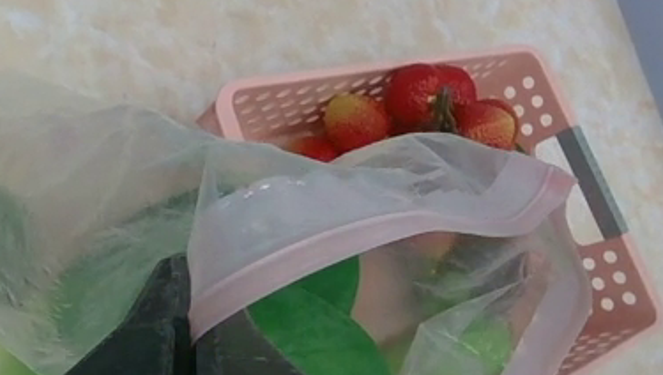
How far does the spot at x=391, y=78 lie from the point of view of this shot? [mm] roughly 479 mm
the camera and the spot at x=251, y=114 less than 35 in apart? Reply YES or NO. YES
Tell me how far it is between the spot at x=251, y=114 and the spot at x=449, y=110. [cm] roughly 12.1 cm
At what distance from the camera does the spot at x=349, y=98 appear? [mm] roughly 460 mm
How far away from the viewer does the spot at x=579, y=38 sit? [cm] roughly 80.0 cm
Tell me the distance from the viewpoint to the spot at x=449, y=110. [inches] roughly 18.6 in
